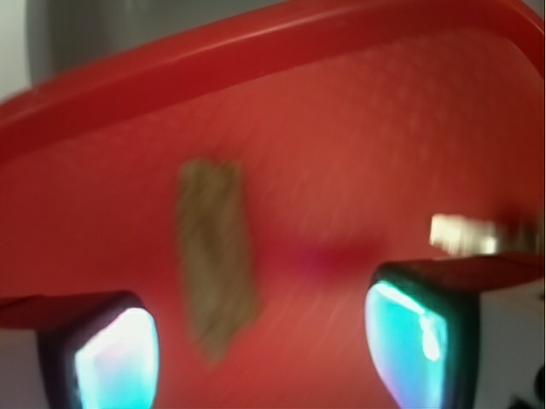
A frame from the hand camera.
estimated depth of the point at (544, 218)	4 inches.
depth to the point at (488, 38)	4 inches.
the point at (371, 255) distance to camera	4 inches.
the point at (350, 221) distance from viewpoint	4 inches.
